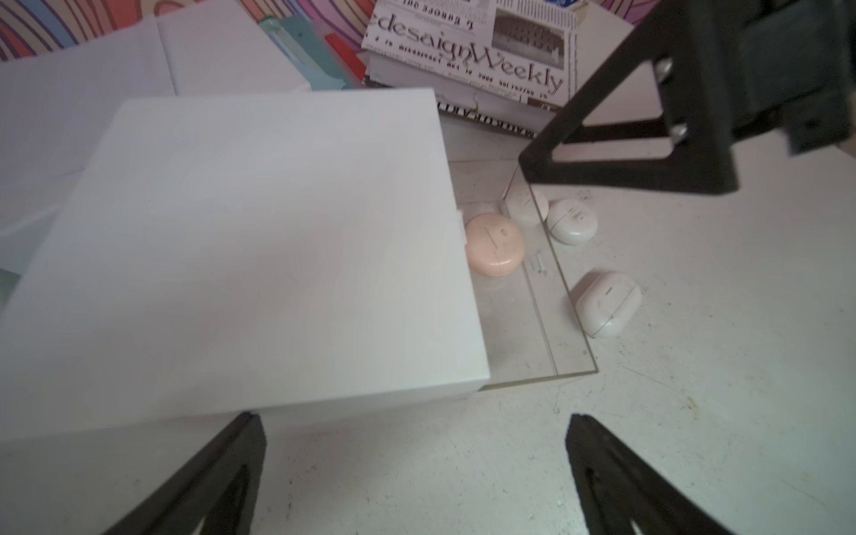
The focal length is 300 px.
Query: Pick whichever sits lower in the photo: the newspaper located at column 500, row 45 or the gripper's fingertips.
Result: the gripper's fingertips
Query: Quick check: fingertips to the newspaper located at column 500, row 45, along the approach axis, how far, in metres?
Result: 0.369 m
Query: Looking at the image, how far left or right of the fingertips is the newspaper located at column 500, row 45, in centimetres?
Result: right by 8.7 cm
